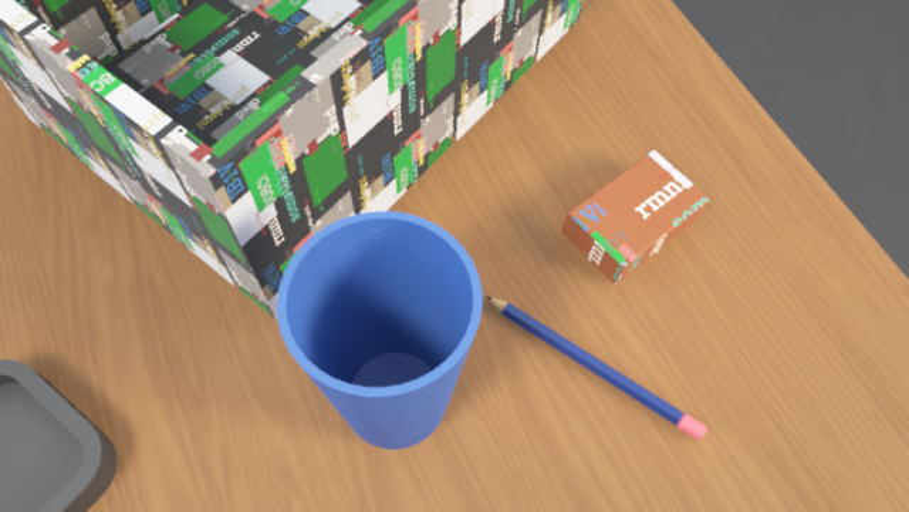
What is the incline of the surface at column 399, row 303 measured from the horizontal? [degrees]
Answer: 84
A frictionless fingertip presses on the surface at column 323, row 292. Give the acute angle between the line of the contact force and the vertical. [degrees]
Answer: 85
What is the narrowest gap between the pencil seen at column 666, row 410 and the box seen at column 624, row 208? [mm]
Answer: 41
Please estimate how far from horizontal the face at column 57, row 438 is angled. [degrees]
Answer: 0
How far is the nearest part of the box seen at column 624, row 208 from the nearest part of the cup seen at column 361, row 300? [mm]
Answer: 96
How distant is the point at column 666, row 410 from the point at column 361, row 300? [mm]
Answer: 148
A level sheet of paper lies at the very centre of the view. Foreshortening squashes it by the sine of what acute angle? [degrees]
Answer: 61
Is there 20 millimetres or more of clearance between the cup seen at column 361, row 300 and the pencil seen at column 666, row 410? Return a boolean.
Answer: True
